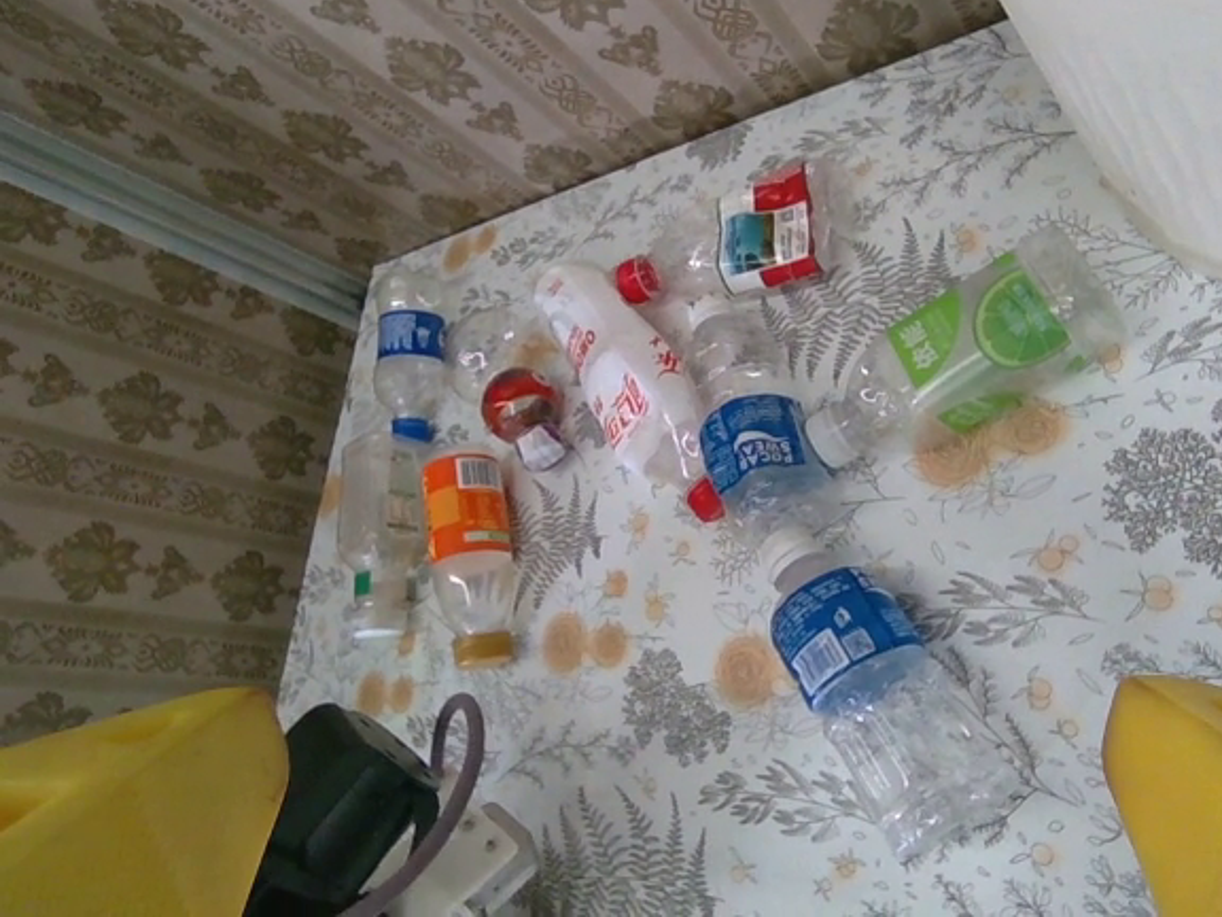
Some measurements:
**A person facing the same way as the camera: which side of the white-labelled bottle at (x=639, y=391) is the blue-labelled bottle at (x=926, y=769) on for them, left or right?**
right

**Stitching this image onto the right end of a panorama, would the blue-labelled bottle at (x=926, y=769) sit nearer the stitch line than the far edge?**
no

